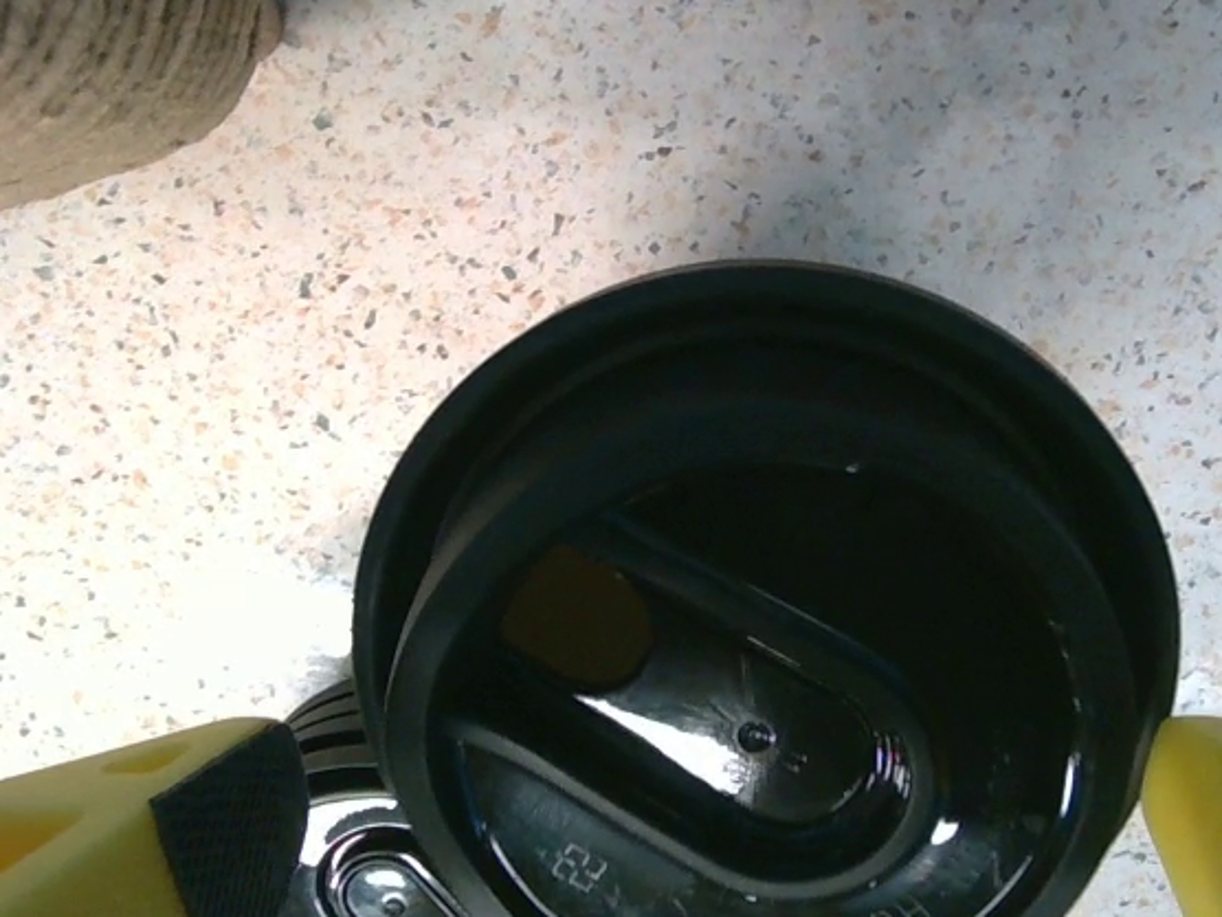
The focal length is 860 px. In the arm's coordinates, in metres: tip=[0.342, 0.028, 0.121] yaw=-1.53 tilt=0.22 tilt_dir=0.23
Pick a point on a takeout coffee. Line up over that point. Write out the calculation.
Takeout coffee: at (759, 630)
Going straight down, the gripper lands at: (719, 759)
Gap right in the picture ~ 0.005 m
Gap up in the picture ~ 0.020 m
Picture right, in the arm's axes = (cos(yaw), sin(yaw)) = (cos(-1.53), sin(-1.53)) = (0.041, -0.999)
Picture up, in the arm's axes = (-sin(yaw), cos(yaw)) = (0.999, 0.041)
Move = gap right * picture right + gap up * picture up = 0.005 * (0.041, -0.999) + 0.020 * (0.999, 0.041) = (0.020, -0.004) m
Target = tip + move = (0.342, 0.028) + (0.020, -0.004) = (0.362, 0.024) m
Length of the move = sqrt(0.020**2 + (-0.004)**2) = 0.02040 m
Lined up before moving (within 0.02 m)? 0.02040 >= 0.02, so no
